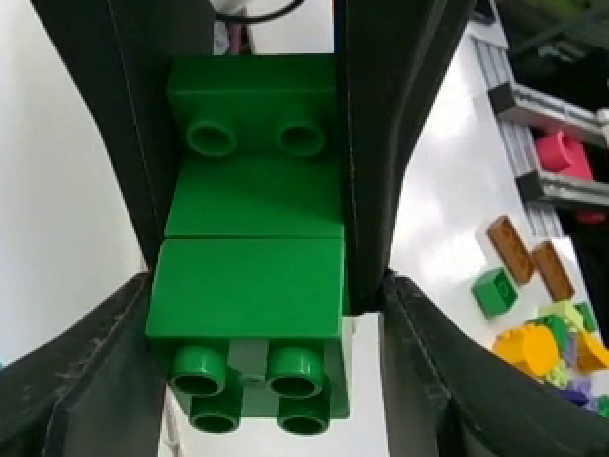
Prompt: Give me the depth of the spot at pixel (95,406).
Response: Maybe 9.6 cm.

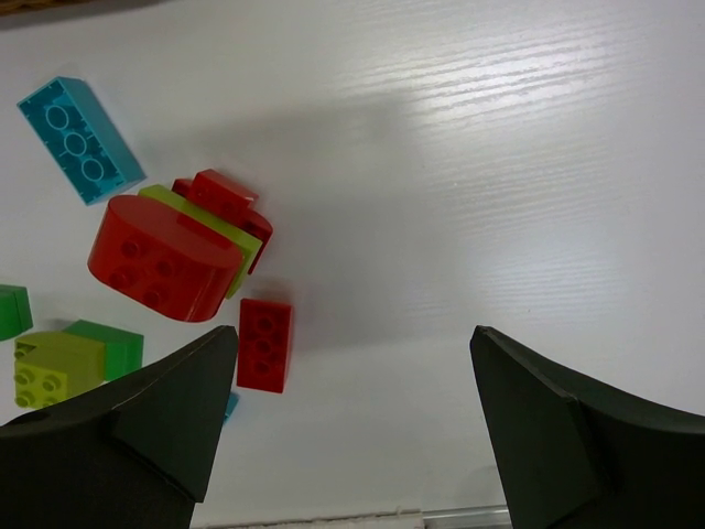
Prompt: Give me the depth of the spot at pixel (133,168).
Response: Maybe 25.7 cm.

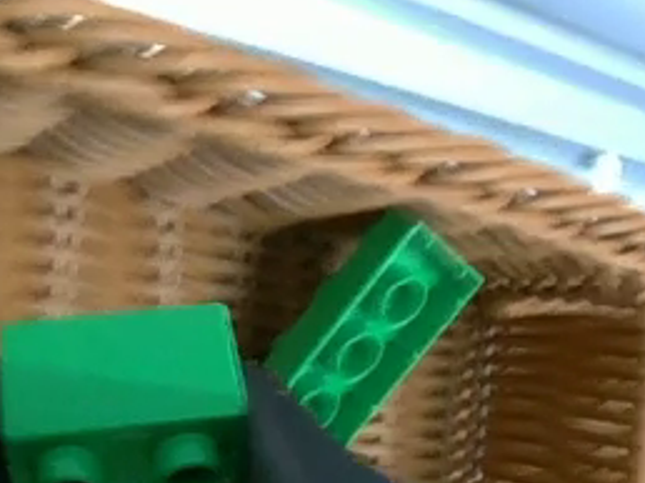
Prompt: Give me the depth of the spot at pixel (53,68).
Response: Maybe 14.0 cm.

